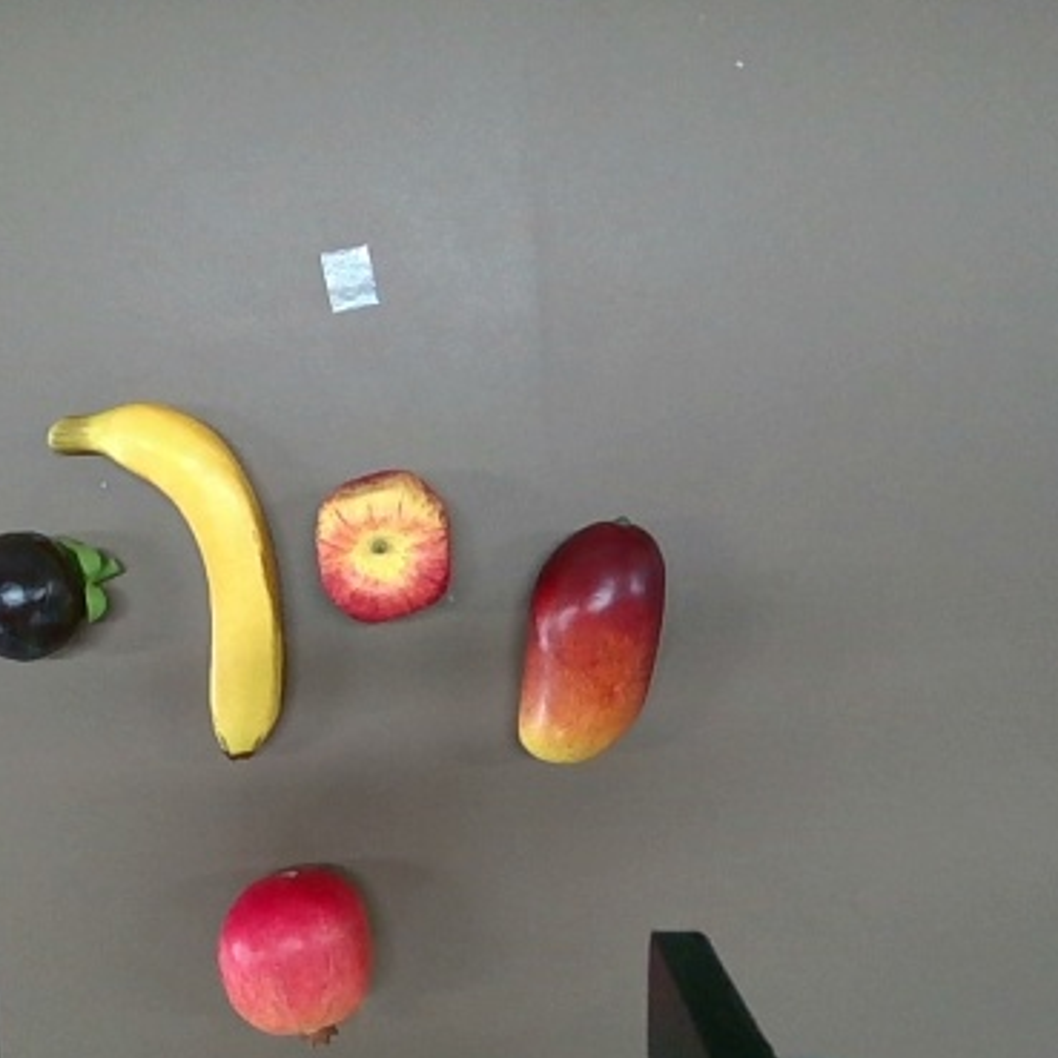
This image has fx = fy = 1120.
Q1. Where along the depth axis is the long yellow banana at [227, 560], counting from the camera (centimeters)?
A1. 53.2 centimeters.

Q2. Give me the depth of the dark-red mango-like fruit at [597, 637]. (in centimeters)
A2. I'd estimate 51.6 centimeters.

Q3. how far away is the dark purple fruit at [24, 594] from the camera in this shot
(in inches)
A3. 20.5 inches or so.

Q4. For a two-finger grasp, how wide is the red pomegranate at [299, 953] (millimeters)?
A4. roughly 76 millimeters

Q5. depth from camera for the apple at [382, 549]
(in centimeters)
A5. About 50.6 centimeters.

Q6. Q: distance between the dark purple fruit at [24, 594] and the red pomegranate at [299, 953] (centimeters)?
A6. I'd say 21.5 centimeters.

